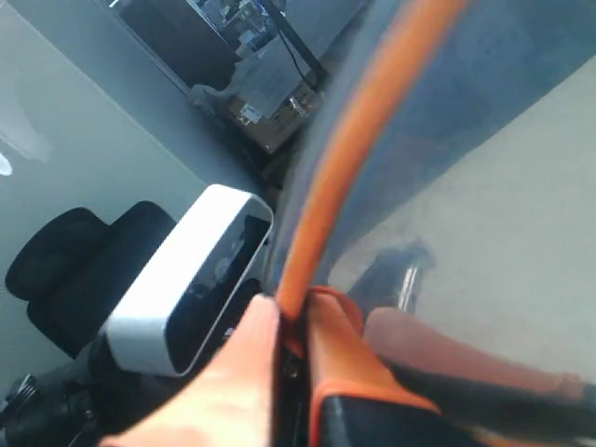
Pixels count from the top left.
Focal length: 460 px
**Question:** Out of the spot at x=306, y=123 and the spot at x=26, y=212, which is closer in?
Options: the spot at x=306, y=123 | the spot at x=26, y=212
**Answer:** the spot at x=26, y=212

**Question:** What is the true 3D distance from the spot at x=88, y=264 to the spot at x=128, y=198?
Options: 0.29 metres | 0.20 metres
**Answer:** 0.29 metres

**Question:** What's the length of the vector from the spot at x=237, y=131 to the spot at x=26, y=212?
Options: 0.86 metres | 0.56 metres
**Answer:** 0.86 metres

**Question:** Distance of the spot at x=306, y=123 relative to the spot at x=179, y=136?
Options: 0.30 metres | 0.51 metres
**Answer:** 0.51 metres

**Question:** How far is the spot at x=128, y=198 from me, looking through this camera?
Options: 2.35 metres | 0.42 metres | 0.74 metres | 1.32 metres
**Answer:** 1.32 metres

**Question:** Camera distance of the spot at x=237, y=131?
Options: 3.39 metres | 1.87 metres
**Answer:** 1.87 metres

**Question:** How far away does the spot at x=88, y=264 sit from the point where this was shot?
Options: 0.70 metres | 1.08 metres | 0.29 metres | 0.45 metres
**Answer:** 1.08 metres

